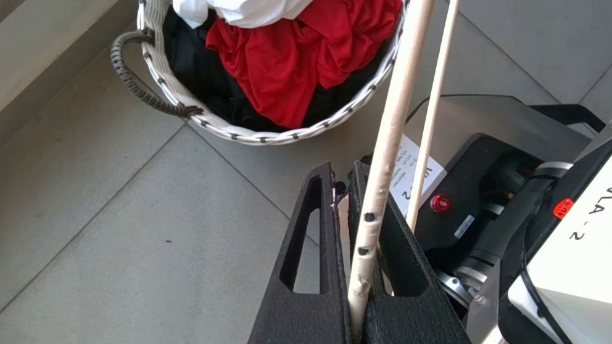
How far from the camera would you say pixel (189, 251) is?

81.9 cm or so.

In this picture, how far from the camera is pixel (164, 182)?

Around 83.3 cm.

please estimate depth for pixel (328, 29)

It's roughly 51.7 cm from the lens.

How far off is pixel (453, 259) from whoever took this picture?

62.3 cm.

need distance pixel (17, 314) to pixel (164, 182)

About 38.9 cm apart.

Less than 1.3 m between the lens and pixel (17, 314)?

yes

